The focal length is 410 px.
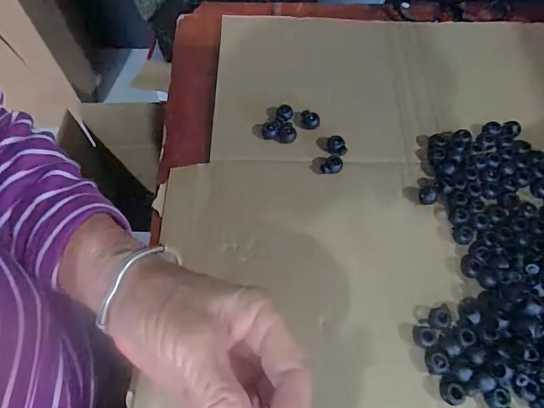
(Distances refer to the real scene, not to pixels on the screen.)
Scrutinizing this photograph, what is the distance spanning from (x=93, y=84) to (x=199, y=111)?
0.812m

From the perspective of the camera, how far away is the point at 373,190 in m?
0.358

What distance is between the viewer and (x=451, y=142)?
1.207 ft

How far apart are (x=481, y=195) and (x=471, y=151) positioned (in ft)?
0.143

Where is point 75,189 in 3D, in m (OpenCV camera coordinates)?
(-0.122, -0.009, 0.253)

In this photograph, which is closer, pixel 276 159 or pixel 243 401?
pixel 243 401

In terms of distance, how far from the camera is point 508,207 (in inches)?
13.35

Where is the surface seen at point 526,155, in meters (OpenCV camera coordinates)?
(0.225, -0.043, 0.361)

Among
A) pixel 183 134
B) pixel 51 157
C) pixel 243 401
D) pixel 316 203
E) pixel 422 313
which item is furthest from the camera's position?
pixel 183 134

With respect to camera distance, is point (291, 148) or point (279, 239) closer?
point (279, 239)

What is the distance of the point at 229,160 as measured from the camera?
1.224 feet

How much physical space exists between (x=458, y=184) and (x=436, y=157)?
0.107 feet

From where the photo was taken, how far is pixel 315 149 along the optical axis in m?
0.376

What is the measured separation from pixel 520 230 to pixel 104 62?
1.029 meters

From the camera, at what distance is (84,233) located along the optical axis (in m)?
0.235

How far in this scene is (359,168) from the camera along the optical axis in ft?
1.206

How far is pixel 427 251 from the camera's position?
33.1 centimetres

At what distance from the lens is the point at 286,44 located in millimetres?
447

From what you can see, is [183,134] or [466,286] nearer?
[466,286]

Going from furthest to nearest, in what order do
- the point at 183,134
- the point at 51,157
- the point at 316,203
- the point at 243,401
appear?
the point at 183,134
the point at 316,203
the point at 51,157
the point at 243,401

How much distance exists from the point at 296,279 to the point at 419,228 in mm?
113

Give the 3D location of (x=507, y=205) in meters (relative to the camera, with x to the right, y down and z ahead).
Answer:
(0.196, 0.001, 0.340)

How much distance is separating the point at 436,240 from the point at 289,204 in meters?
0.125
